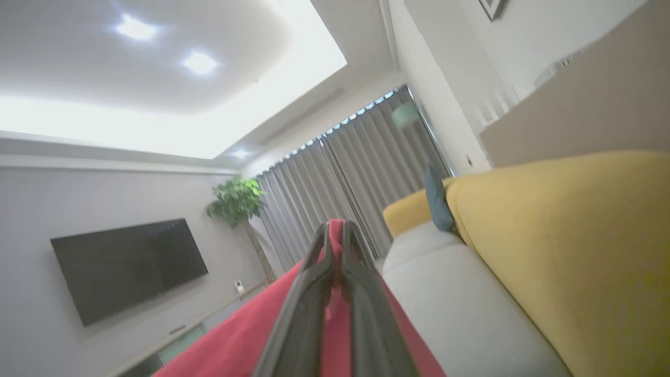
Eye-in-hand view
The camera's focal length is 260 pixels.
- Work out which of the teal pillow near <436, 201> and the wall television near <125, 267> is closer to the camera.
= teal pillow
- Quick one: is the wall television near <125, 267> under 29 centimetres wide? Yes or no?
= No.
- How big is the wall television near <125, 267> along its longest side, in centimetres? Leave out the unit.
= 120.6
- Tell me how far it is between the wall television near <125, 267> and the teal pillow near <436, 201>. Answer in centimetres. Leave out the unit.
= 267.9
